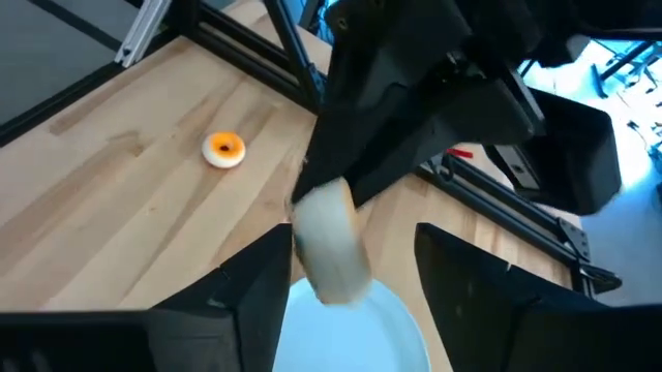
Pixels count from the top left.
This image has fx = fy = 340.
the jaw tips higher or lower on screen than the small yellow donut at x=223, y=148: Lower.
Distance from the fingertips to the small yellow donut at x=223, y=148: 0.337 meters.
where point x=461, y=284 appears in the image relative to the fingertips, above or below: Below.
